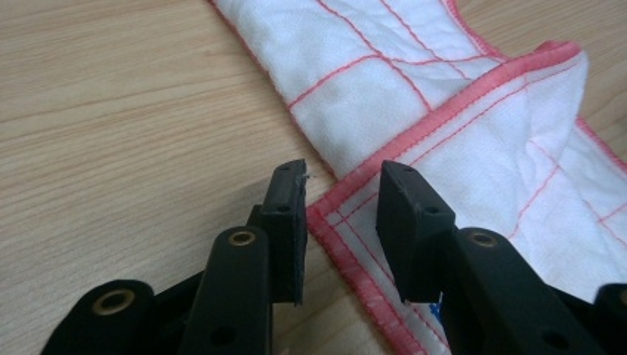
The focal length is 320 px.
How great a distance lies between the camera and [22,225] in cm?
9.4

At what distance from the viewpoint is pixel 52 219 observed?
96 millimetres

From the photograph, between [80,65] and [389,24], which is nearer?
[80,65]

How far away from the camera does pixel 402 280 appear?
0.08 m

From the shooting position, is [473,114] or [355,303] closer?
[355,303]

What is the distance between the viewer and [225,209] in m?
0.11

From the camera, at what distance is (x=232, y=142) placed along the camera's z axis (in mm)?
122

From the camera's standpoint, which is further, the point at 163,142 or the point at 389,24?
the point at 389,24

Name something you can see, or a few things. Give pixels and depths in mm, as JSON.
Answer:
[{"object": "cloth", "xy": [414, 96], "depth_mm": 120}]

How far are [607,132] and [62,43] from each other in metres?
0.26

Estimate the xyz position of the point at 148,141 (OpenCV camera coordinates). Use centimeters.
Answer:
(-5.9, -1.3, 11.5)

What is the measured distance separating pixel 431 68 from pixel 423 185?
8.0 centimetres

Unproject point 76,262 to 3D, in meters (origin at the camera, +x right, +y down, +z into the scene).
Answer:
(-0.068, 0.025, 0.092)

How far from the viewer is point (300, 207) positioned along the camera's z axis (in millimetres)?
84

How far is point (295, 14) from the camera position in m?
0.14

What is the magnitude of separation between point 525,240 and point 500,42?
0.14 meters

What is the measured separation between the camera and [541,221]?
11.4cm

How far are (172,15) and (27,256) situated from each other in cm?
11.7
